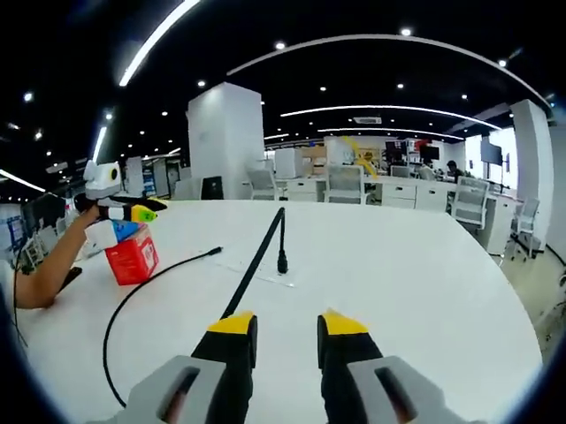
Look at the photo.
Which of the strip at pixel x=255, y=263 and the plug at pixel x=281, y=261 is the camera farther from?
plug

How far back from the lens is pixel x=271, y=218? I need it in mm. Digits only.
686

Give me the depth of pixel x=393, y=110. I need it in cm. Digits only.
413.9

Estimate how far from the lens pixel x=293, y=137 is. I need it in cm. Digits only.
527.6

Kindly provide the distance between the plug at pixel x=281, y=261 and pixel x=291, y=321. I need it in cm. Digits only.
11.9

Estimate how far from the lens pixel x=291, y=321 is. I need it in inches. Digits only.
8.5

